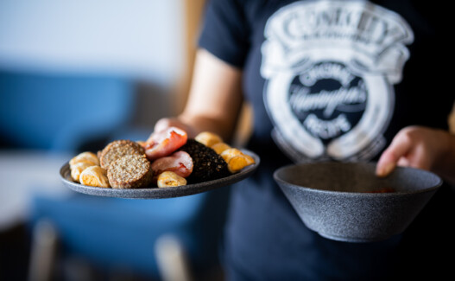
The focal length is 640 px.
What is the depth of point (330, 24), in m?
1.045
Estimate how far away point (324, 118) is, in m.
1.053
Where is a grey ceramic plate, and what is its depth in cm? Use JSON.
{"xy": [154, 189], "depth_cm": 79.1}
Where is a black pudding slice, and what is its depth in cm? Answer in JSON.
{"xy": [205, 162], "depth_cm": 86.6}
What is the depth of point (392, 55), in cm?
102.0
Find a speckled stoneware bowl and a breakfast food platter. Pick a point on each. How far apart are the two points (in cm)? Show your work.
Speckled stoneware bowl: pixel (355, 199), depth ~ 79.8 cm
Breakfast food platter: pixel (158, 167), depth ~ 87.7 cm
Offset in the image plane ~ 25.5 cm
Depth offset = 87.7 - 79.8 = 7.9 cm
Total distance = sqrt(offset in the image plane**2 + depth offset**2) = sqrt(25.5**2 + 7.9**2) = 26.7 cm
